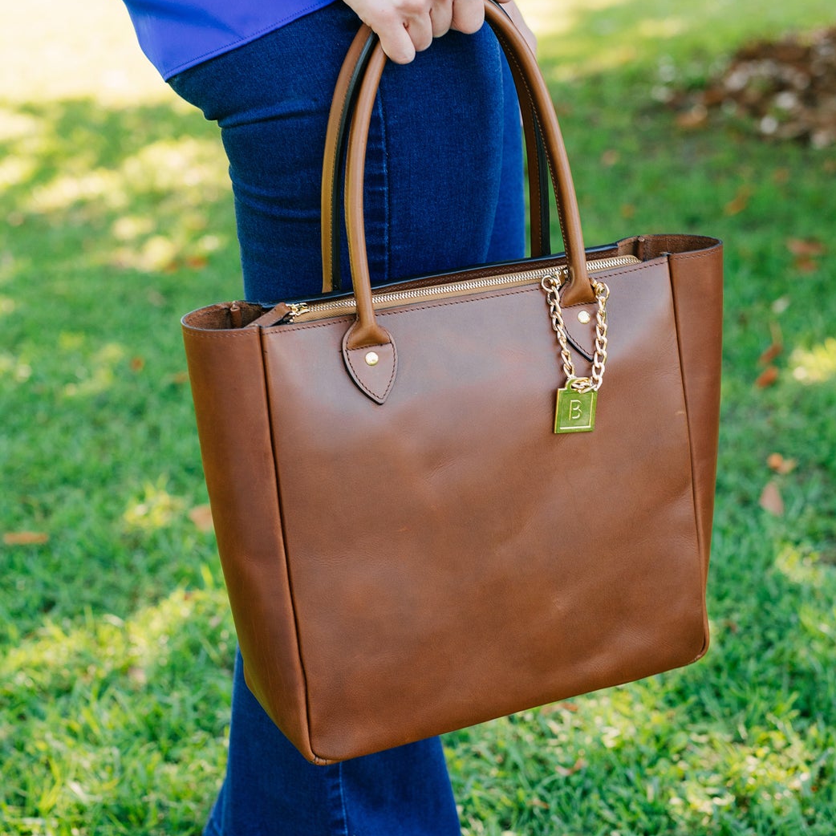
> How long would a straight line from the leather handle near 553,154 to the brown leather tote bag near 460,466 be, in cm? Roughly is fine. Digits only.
23
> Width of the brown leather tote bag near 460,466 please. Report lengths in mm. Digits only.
401
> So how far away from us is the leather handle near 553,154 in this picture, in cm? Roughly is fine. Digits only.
118
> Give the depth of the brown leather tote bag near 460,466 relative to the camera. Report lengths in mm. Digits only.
1173
